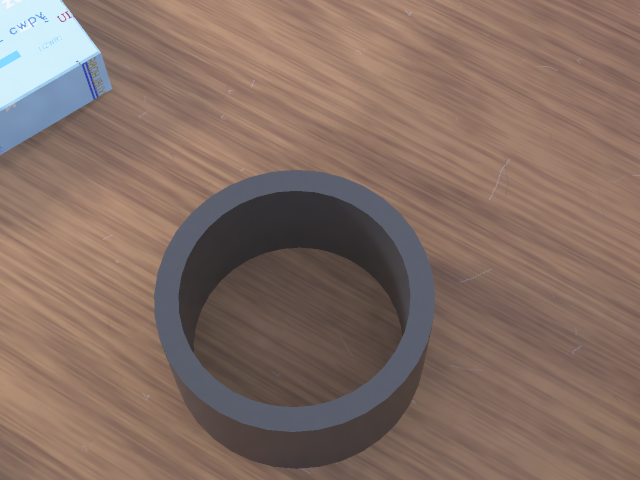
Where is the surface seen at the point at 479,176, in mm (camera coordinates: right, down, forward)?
(61, -24, 475)

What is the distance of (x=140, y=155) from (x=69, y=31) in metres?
0.054

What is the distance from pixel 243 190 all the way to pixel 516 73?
0.137 meters

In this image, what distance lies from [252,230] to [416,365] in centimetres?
8.3

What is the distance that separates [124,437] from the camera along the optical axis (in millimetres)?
434

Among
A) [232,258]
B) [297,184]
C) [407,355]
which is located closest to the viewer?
[407,355]

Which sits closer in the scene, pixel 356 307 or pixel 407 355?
pixel 407 355

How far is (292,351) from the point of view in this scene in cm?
44.6

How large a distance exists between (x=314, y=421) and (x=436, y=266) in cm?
9.8

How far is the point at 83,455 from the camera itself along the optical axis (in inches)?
16.98

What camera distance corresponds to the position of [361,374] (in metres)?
0.442

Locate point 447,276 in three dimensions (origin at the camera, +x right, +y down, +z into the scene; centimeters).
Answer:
(4.7, 1.4, 45.8)

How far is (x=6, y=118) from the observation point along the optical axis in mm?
463

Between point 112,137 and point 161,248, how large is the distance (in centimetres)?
5.2

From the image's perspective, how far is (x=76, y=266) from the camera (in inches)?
18.14

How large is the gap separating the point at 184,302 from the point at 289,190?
0.171 feet

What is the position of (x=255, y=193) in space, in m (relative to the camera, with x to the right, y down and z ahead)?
(-0.022, -0.016, 0.419)

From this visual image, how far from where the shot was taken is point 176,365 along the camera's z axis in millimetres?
394

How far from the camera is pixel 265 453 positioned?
16.32 inches

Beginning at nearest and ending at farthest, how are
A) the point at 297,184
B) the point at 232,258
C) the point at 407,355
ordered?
the point at 407,355
the point at 297,184
the point at 232,258

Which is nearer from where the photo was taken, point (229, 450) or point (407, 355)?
point (407, 355)

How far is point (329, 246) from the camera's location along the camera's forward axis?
1.500ft
